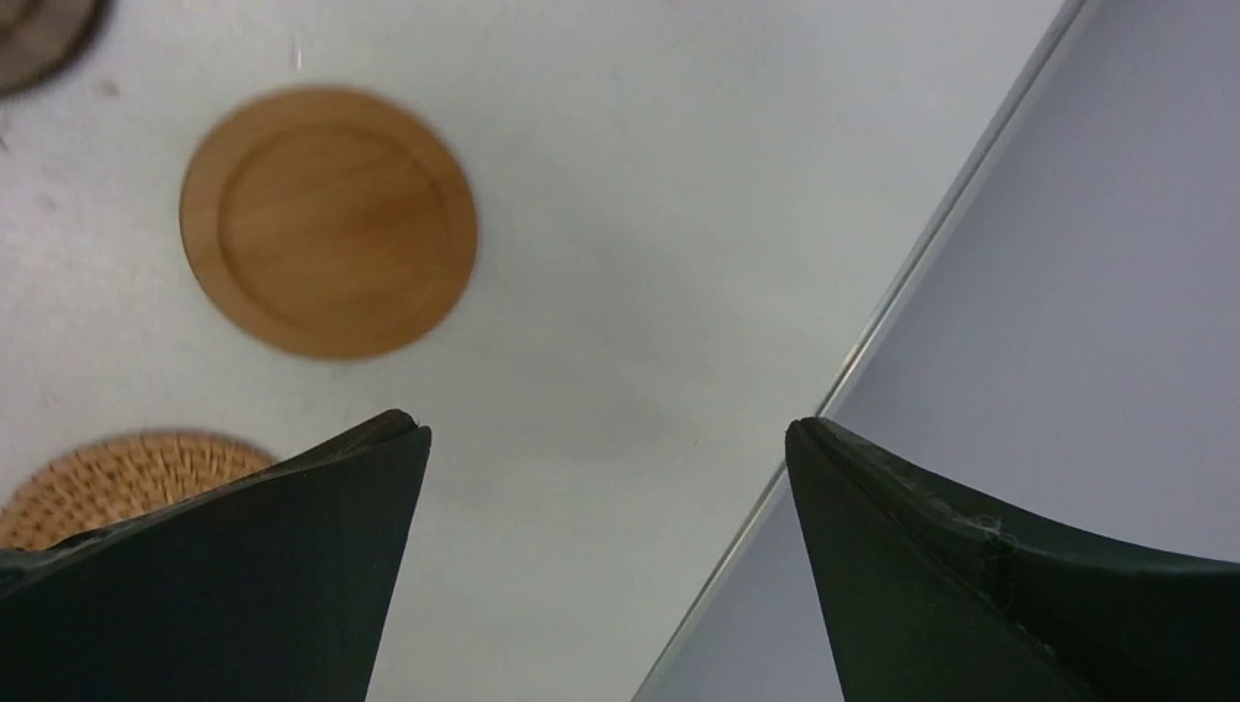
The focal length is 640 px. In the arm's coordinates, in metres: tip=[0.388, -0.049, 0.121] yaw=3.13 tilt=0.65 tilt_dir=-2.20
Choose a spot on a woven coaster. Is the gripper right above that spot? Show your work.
Woven coaster: pixel (135, 471)
Where the gripper would land: (492, 306)
Offset right in the image ≈ -0.126 m
Offset up in the image ≈ -0.042 m
Image right, in the arm's axes = (cos(yaw), sin(yaw)) = (cos(3.13), sin(3.13)) = (-1.000, 0.012)
Image up, in the arm's axes = (-sin(yaw), cos(yaw)) = (-0.012, -1.000)
Move = offset right · image right + offset up · image up = -0.126 · (-1.000, 0.012) + (-0.042) · (-0.012, -1.000) = (0.127, 0.040) m
Target = tip + move = (0.388, -0.049) + (0.127, 0.040) = (0.515, -0.009) m
Distance to move = √(0.127² + 0.040²) = 0.133 m
Lined up (within 0.02 m)? 0.133 ≥ 0.02, so no
